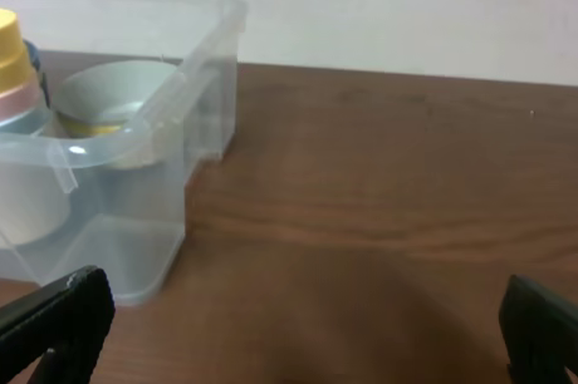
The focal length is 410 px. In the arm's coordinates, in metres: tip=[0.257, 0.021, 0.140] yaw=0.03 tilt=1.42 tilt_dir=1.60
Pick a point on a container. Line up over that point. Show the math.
Container: at (93, 26)
Spot straight below the gripper: below the picture
Error right in the picture ≈ -0.213 m
Error up in the picture ≈ 0.359 m
Picture right, in the arm's axes = (cos(yaw), sin(yaw)) = (cos(0.03), sin(0.03)) = (1.000, 0.030)
Picture up, in the arm's axes = (-sin(yaw), cos(yaw)) = (-0.030, 1.000)
Move = error right × picture right + error up × picture up = -0.213 × (1.000, 0.030) + 0.359 × (-0.030, 1.000) = (-0.224, 0.353) m
Goal = tip + move = (0.257, 0.021) + (-0.224, 0.353) = (0.033, 0.374) m
Distance to move = √((-0.224)² + 0.353²) = 0.418 m
Already lined up (within 0.02 m)? 0.418 ≥ 0.02, so no
